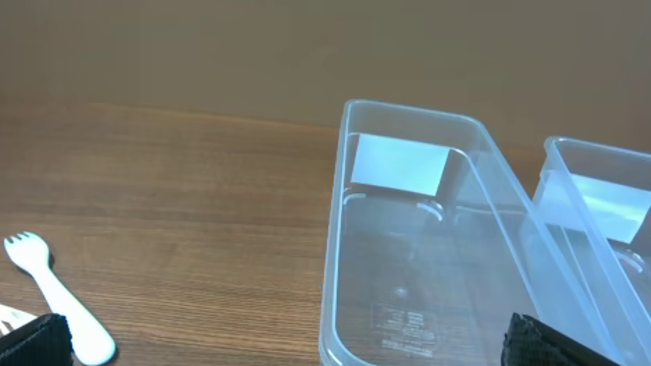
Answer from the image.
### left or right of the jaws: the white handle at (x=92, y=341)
Left.

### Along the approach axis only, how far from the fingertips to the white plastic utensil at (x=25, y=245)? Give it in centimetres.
22.0 centimetres.

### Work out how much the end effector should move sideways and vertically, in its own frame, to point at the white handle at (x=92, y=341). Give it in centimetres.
Left 12.4 centimetres, then down 14.5 centimetres.

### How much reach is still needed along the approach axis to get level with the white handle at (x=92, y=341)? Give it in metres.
0.136 metres.

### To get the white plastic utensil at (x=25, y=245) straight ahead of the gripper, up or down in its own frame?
Down.

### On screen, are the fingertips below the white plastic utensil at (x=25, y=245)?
Yes.

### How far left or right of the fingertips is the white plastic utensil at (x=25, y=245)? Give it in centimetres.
Left 20.7 centimetres.

